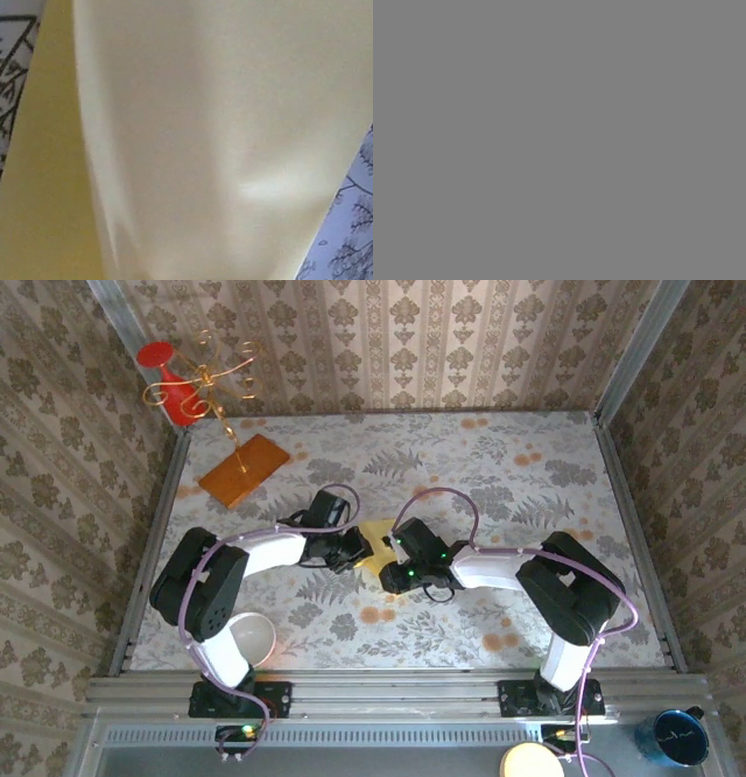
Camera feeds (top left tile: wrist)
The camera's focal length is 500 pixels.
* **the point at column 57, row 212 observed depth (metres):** 0.087
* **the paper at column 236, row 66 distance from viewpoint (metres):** 0.109
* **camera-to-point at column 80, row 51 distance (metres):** 0.084
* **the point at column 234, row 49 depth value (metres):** 0.107
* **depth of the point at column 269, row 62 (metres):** 0.115
